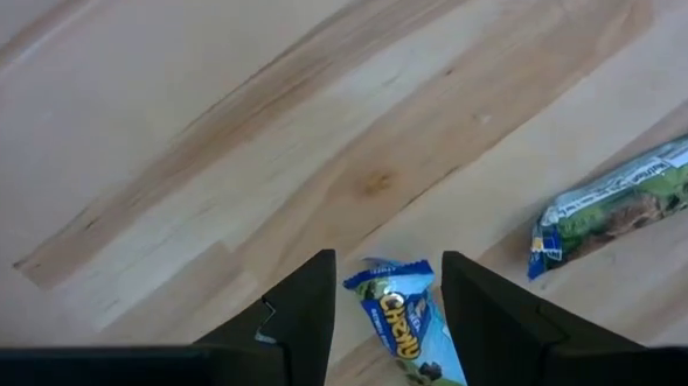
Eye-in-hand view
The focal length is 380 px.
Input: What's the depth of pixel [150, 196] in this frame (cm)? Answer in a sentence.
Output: It's roughly 15.8 centimetres from the lens.
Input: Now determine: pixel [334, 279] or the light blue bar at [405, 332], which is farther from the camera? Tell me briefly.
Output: The light blue bar at [405, 332].
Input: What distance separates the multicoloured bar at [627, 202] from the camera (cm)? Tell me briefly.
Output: Close to 16.7 centimetres.
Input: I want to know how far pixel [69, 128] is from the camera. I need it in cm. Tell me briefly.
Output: About 14.7 centimetres.
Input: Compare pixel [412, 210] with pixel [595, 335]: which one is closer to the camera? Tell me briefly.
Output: Pixel [595, 335].
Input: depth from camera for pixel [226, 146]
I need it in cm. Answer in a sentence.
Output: Its depth is about 15.6 centimetres.
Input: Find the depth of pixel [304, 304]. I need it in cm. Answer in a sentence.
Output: That's 7.1 centimetres.
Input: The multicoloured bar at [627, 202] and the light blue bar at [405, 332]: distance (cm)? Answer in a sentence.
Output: That's roughly 11.8 centimetres.
